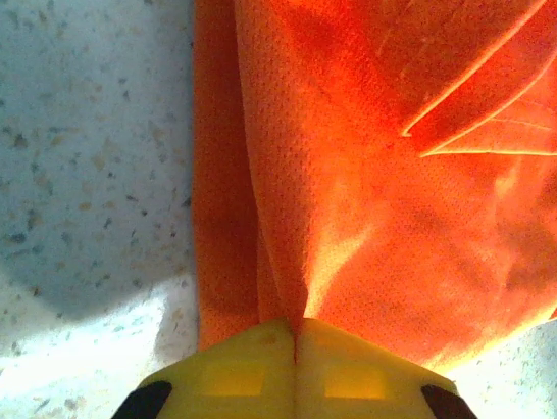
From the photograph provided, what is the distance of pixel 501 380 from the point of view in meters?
0.234

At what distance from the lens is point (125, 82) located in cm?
8.7

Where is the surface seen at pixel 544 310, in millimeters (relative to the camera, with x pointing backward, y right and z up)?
(-176, 120, -46)

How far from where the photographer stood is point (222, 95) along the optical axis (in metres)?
0.096

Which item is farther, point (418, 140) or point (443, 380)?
point (418, 140)

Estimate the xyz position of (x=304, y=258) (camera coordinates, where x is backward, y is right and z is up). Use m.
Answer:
(-0.095, 0.006, -0.011)

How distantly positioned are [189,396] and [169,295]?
0.049 m

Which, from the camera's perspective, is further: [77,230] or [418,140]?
[418,140]

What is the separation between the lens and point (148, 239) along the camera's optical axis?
10.0cm

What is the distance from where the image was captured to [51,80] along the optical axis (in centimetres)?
8.0

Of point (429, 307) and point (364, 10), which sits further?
point (429, 307)

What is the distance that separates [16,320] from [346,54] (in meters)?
0.100

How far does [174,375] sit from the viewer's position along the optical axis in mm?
67

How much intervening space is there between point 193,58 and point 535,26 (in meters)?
0.098

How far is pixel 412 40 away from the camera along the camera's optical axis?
0.095 m

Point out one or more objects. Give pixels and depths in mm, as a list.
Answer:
- table [66, 155]: 85 mm
- orange t-shirt [392, 207]: 123 mm

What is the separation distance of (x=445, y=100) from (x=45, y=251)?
10.7cm

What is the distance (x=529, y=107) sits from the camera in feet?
0.459
